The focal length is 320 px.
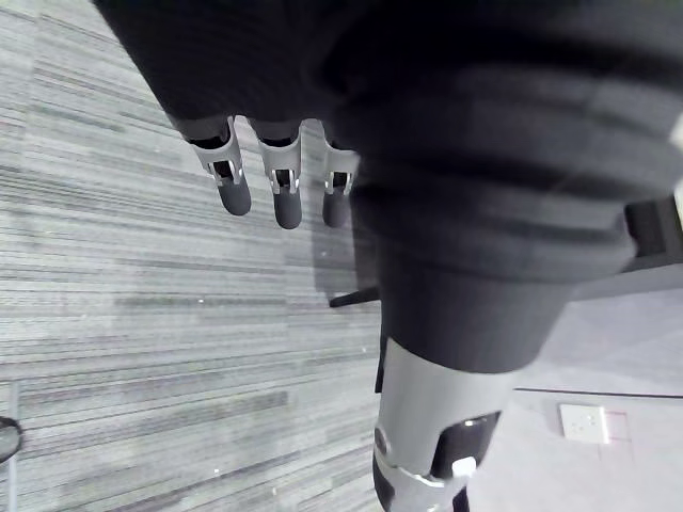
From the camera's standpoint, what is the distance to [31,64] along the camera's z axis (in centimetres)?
53.4

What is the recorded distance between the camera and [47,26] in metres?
0.558

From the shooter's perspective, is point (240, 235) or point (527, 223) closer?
point (527, 223)

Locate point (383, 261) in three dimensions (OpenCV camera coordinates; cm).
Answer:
(0.7, -0.1, 6.9)

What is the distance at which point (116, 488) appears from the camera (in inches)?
19.66

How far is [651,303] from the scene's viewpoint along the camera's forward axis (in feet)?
2.224

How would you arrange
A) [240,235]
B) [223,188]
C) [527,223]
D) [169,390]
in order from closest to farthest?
[527,223] → [223,188] → [169,390] → [240,235]

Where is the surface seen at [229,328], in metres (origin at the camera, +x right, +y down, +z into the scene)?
(-0.250, 0.127, 0.667)

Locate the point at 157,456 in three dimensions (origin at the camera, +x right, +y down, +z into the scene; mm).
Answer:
(-326, 319, 544)

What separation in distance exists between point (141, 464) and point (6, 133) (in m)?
0.569

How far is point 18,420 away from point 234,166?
1.887 feet

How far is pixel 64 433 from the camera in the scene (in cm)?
47.3

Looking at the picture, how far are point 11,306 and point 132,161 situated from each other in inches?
12.03

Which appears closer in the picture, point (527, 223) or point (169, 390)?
point (527, 223)

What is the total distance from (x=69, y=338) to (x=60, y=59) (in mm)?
491

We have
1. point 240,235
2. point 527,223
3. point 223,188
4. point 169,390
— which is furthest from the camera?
point 240,235

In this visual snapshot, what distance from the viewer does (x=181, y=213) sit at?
2.127 ft

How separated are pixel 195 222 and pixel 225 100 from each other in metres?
0.651

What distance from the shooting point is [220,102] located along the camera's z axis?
83mm

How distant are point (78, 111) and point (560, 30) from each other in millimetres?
772

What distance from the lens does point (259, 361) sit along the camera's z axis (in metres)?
0.690

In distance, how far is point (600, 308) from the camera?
746mm
